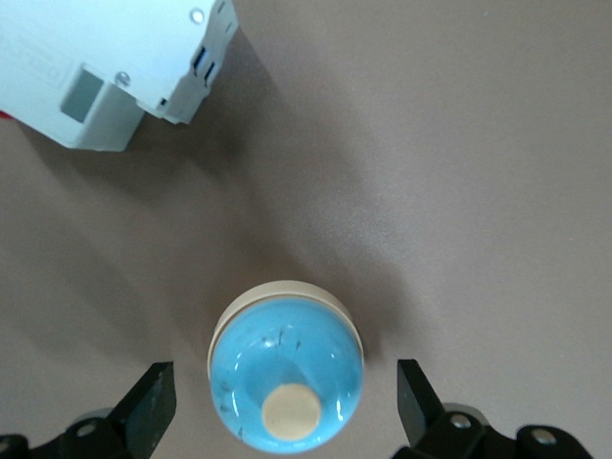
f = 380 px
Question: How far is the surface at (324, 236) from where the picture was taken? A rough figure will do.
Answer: 156 millimeters

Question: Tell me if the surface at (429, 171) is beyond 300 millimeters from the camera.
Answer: Nope

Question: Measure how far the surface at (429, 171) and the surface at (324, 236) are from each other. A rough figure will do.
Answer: 50 millimeters

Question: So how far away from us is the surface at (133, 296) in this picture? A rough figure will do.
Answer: 155 millimeters

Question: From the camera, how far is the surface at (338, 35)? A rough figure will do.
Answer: 143 millimeters

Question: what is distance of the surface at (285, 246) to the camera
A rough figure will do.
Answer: 156 millimeters

